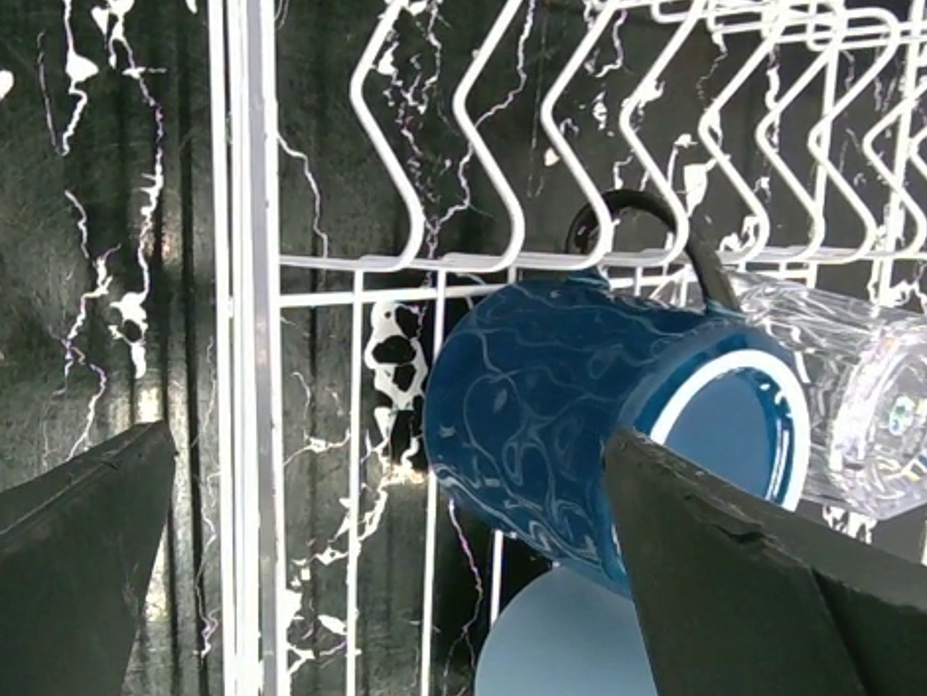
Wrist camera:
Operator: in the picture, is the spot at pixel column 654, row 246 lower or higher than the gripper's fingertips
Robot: higher
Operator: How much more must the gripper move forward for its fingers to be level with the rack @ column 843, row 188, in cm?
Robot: around 22.4 cm
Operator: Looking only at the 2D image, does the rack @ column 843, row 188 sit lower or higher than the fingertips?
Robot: higher
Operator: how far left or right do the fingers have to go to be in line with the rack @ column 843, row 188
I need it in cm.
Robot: right: 22.1 cm
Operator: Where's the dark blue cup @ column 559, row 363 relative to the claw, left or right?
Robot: right
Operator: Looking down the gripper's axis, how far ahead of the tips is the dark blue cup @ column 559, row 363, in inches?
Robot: around 2.1 in
